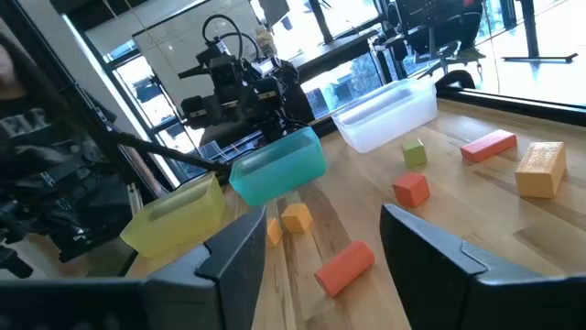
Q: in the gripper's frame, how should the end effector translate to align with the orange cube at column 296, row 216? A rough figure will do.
Needs 14 millimeters to the left and 163 millimeters down to point at the orange cube at column 296, row 216.
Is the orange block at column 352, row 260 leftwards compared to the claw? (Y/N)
N
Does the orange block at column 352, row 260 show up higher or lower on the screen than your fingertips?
The orange block at column 352, row 260 is lower in the image.
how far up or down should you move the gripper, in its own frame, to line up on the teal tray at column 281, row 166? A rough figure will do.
For the arm to point straight at the teal tray at column 281, row 166, its up/down shift in the gripper frame is 139 millimeters down.
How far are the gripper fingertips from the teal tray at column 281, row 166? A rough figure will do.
The fingertips are 443 millimeters from the teal tray at column 281, row 166.
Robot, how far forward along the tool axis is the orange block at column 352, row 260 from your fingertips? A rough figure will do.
The orange block at column 352, row 260: 158 millimeters.
